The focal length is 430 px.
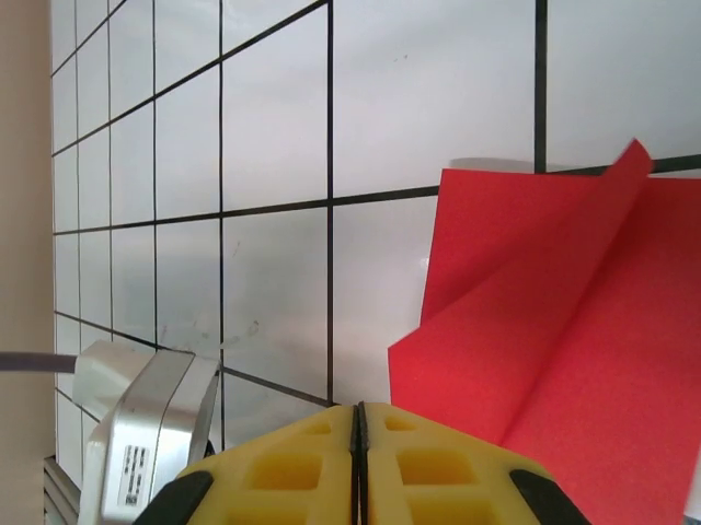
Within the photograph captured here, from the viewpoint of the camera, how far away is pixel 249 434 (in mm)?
263

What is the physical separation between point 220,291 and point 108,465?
0.161m

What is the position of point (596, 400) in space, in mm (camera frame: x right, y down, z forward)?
(76, 41, 132)

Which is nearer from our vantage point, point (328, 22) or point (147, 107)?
point (328, 22)

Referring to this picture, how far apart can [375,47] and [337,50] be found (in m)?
0.023

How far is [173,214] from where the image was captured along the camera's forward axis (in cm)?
32.4

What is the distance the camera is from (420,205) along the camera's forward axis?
0.176 meters

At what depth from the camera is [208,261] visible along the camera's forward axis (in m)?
0.290

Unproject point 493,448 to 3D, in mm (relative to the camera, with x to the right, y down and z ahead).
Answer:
(23, 29, 69)

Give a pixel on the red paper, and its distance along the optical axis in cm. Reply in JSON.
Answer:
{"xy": [548, 329], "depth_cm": 13.9}

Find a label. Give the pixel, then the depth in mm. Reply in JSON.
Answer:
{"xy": [133, 475], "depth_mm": 127}

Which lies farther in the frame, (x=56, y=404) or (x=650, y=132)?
(x=56, y=404)

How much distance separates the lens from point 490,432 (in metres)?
0.153

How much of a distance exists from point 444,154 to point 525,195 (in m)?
0.038

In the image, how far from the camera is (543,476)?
61mm

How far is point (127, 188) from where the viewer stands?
0.383 m

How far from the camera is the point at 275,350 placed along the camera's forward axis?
24.3 centimetres

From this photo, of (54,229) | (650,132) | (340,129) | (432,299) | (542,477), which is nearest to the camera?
(542,477)

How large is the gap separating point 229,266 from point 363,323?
114mm
